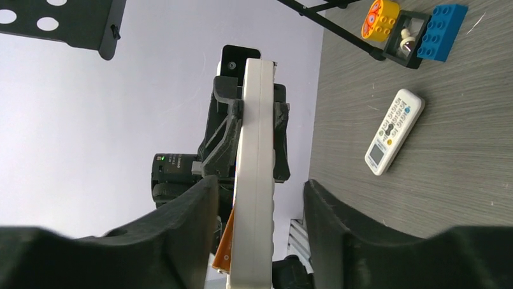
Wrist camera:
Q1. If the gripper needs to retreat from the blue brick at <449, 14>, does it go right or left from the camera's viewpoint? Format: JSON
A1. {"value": "left"}

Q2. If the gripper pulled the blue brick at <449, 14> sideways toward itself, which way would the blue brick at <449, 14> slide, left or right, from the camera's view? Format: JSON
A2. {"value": "left"}

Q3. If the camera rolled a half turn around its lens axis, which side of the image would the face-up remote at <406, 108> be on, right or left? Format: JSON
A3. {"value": "left"}

